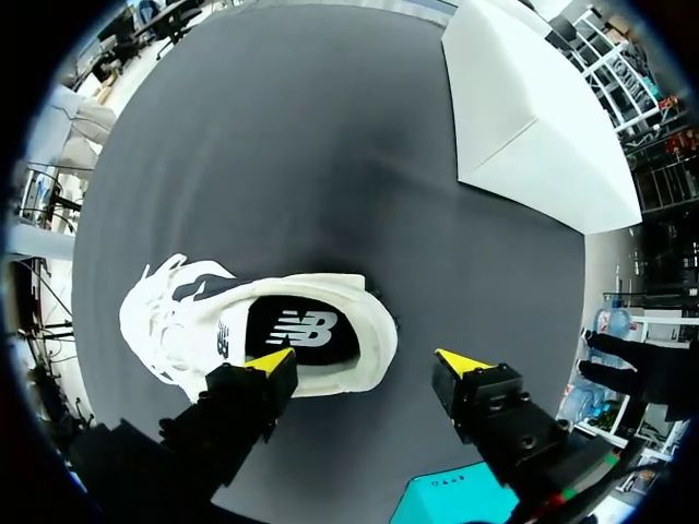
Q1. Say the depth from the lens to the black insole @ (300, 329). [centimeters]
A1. 17.3 cm

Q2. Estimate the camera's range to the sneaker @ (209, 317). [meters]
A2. 0.115 m

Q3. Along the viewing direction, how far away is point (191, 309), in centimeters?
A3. 11.9 cm

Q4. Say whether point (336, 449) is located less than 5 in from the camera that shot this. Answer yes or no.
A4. no

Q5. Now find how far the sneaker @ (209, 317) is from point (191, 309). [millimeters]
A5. 20 mm

